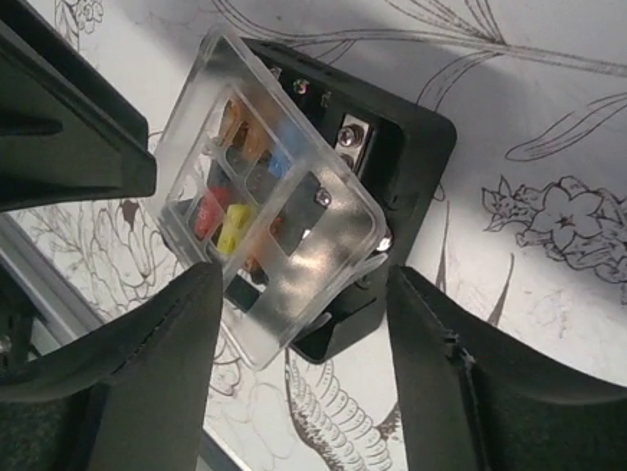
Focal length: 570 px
Input: Range to point (403, 169)? Use m. A rough figure will do.
Output: 0.16 metres
Input: What distance separates point (460, 180) from point (161, 264)? Use m. A rough figure will do.
Output: 0.16 metres
Input: Which sits further from the lens, point (460, 180) or point (161, 264)?
Output: point (161, 264)
